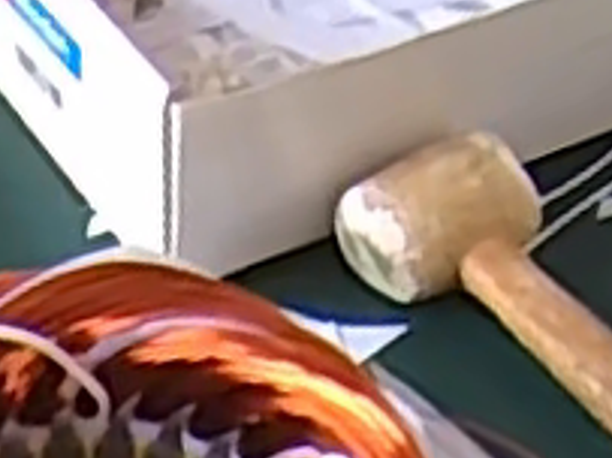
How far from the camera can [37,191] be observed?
60.2 centimetres

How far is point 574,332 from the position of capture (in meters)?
0.526

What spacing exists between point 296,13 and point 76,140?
0.320 ft

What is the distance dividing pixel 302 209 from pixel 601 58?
0.417 feet

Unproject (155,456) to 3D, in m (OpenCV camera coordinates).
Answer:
(-0.032, 0.049, 0.369)

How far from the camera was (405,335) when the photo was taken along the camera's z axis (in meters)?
0.555

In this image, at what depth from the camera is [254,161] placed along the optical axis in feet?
1.854

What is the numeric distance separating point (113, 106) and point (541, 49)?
151 millimetres

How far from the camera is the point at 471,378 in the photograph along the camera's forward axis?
1.798 feet

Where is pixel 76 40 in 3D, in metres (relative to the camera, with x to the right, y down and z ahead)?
(-0.074, -0.061, 0.554)

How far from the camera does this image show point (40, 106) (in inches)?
23.74

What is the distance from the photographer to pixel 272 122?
1.848 feet

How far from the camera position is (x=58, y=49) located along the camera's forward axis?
1.874 ft

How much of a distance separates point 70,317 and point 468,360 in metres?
0.228

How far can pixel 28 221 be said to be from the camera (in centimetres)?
59.0

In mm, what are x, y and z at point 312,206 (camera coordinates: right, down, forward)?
(2, -8, 570)
